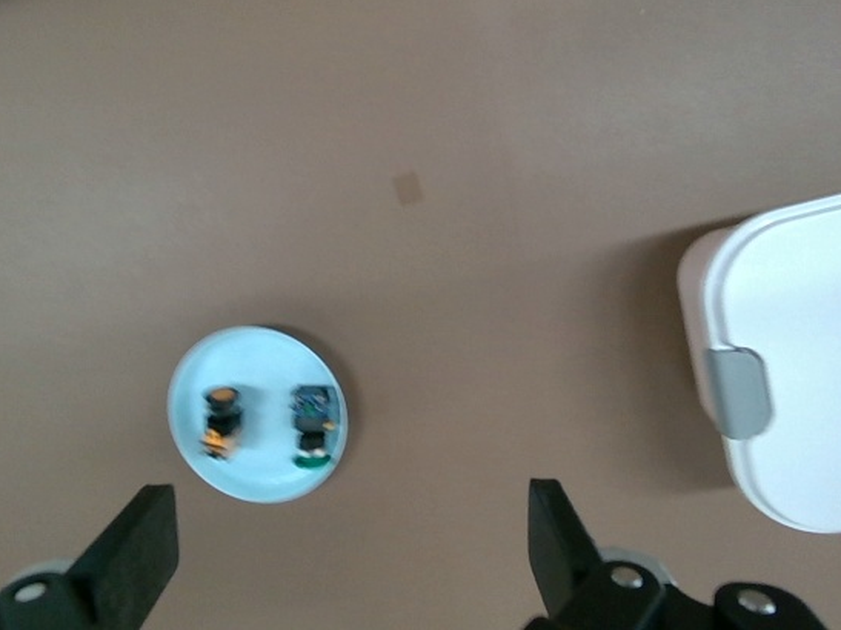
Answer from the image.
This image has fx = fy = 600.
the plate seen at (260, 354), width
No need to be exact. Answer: 0.19 m
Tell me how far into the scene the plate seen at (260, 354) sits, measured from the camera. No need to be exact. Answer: 0.61 m
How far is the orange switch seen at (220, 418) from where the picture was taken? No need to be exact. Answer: 0.59 m
